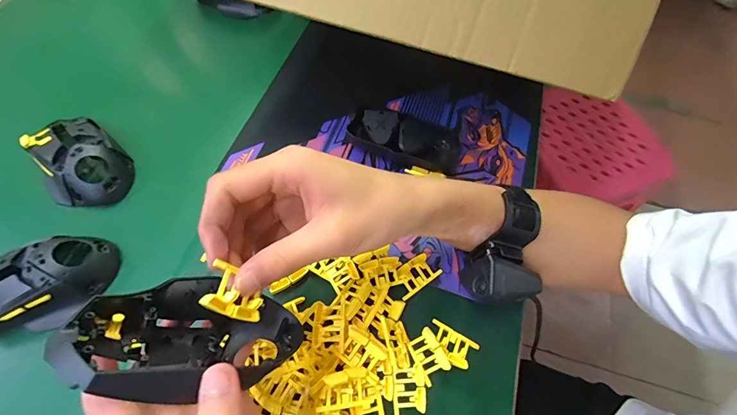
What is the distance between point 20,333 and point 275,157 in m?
0.283

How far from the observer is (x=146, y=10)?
0.676 m

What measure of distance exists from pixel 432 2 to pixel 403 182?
165 millimetres

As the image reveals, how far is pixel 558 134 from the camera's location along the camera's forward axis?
822 millimetres

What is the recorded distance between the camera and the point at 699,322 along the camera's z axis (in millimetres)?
271

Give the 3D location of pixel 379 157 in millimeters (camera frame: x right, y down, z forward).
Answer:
(11, -53, 384)

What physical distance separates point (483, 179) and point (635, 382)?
103.9cm

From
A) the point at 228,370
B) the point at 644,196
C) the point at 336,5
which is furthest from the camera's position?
the point at 644,196

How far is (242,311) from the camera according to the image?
0.208m

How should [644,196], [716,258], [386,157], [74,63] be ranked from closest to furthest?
[716,258]
[386,157]
[74,63]
[644,196]

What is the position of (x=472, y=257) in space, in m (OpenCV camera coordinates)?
(0.085, 0.041, 0.299)

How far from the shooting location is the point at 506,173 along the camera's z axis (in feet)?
1.317

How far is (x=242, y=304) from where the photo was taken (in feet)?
0.685

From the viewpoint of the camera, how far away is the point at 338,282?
12.52 inches

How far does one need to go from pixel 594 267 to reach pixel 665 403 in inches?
41.49

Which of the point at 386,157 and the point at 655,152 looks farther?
the point at 655,152

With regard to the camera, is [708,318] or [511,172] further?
[511,172]

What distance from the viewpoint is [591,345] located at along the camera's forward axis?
1044 millimetres

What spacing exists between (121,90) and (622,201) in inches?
41.46

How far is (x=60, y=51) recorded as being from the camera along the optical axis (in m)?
0.619

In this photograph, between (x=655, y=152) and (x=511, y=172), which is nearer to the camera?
(x=511, y=172)

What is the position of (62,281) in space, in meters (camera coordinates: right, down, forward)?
(-0.244, 0.059, 0.292)

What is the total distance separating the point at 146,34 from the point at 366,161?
1.911ft
